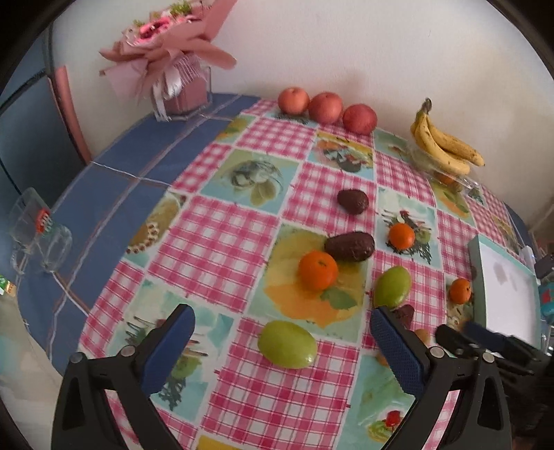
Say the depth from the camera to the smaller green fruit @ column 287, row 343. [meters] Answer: 0.157 m
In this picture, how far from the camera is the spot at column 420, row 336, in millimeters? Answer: 174 mm
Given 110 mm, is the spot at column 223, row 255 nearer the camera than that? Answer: No
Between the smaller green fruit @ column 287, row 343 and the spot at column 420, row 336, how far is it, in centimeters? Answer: 14.4 cm
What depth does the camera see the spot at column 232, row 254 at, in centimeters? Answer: 23.3 cm
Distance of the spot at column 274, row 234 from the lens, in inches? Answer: 9.9 in
